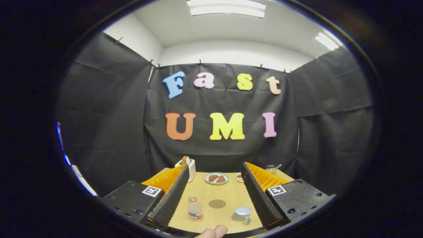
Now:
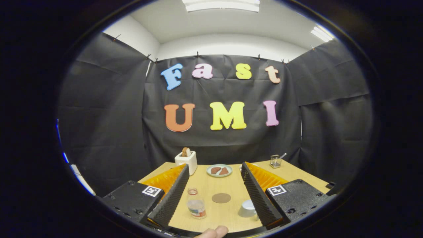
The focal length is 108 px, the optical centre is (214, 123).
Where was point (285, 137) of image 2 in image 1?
[282, 147]
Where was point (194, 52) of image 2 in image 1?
[197, 59]
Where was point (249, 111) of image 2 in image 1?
[248, 122]
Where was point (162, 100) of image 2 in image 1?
[164, 107]
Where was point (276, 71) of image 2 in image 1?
[277, 82]
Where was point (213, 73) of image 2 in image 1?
[214, 83]
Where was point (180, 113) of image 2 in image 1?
[181, 122]
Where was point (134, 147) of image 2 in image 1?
[134, 152]
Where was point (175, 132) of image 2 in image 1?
[176, 140]
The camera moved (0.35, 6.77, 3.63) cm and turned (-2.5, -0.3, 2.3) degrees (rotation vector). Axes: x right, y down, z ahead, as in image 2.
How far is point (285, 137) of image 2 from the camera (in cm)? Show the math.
Match in image 1: (282, 147)
Lens distortion: too large to triangulate
Depth by eye ≈ 102.5 cm
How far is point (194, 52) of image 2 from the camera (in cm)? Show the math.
Match in image 1: (197, 59)
Lens distortion: too large to triangulate
Depth by eye ≈ 122.7 cm
